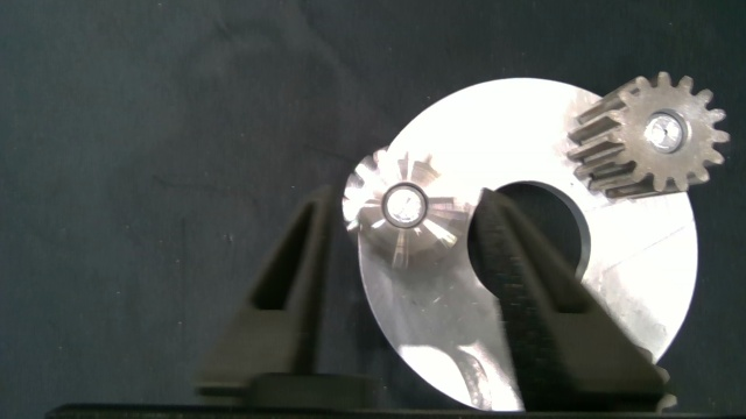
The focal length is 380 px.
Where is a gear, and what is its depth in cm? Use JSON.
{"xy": [646, 134], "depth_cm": 13.0}
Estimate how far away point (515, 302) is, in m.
0.092
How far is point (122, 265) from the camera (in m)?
0.159
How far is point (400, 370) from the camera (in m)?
0.157
